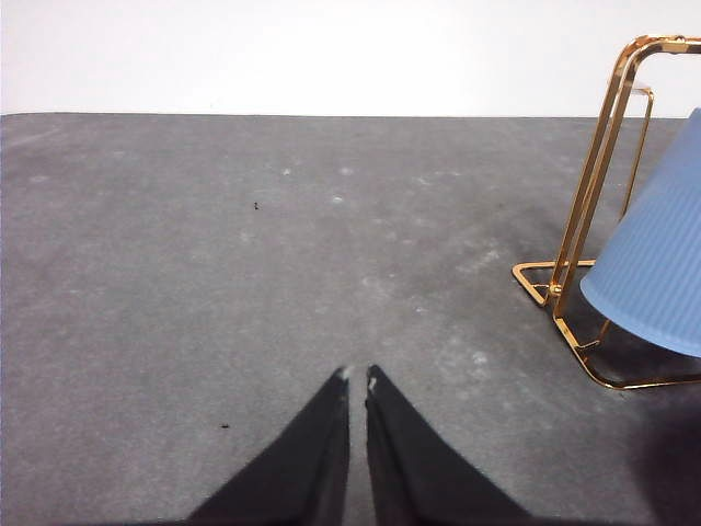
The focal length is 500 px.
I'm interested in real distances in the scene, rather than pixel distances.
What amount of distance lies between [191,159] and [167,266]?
0.219m

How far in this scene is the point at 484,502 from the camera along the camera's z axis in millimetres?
69

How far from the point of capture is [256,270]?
37.9cm

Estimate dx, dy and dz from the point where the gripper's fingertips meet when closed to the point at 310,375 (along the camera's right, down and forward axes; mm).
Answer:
(-29, 36, 168)

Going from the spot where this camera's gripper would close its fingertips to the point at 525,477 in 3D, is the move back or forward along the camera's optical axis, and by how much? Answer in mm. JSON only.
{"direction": "forward", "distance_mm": 118}

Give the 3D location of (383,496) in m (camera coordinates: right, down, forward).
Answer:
(0.005, 0.045, 0.096)

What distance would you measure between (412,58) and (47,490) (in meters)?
0.638

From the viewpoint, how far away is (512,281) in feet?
1.257

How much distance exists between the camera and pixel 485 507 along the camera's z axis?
6.8 cm

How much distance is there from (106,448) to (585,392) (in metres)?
0.259

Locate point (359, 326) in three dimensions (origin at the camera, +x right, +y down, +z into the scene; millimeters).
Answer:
(1, 41, 330)

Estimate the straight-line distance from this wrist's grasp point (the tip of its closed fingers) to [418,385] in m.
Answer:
0.173

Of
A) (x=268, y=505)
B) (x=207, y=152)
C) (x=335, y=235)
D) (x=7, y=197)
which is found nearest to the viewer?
(x=268, y=505)

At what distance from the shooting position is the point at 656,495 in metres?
0.235

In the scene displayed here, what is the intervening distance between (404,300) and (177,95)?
500mm

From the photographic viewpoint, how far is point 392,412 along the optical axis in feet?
0.315

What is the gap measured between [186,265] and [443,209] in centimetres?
24.1

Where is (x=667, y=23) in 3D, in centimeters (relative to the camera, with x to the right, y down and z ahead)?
(43.0, -33.5, 69.3)

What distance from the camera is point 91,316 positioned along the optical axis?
327 millimetres

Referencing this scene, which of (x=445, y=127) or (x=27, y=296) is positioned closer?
(x=27, y=296)

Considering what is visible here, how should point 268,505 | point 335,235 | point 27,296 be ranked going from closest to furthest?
point 268,505 < point 27,296 < point 335,235

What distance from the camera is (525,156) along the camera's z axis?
61.5cm

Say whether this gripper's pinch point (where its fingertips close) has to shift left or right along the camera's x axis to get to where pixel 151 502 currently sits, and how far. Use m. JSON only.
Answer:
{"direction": "left", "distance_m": 0.093}

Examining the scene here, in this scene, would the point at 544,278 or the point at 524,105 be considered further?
the point at 524,105

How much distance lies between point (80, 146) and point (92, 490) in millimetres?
467

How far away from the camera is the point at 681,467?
9.83 inches

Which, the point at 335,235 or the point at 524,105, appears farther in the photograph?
the point at 524,105
